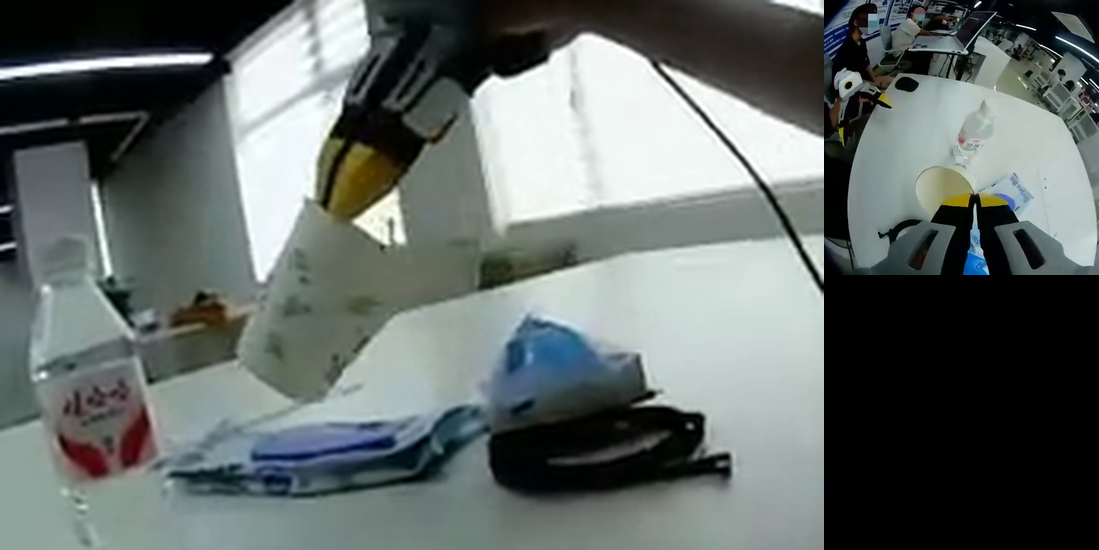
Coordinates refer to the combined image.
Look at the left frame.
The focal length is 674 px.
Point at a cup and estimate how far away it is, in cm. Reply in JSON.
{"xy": [308, 294], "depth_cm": 30.9}
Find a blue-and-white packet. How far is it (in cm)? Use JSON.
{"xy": [315, 450], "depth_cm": 44.2}
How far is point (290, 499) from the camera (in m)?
0.401
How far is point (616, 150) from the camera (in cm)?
278.1
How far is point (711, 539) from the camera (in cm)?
26.1
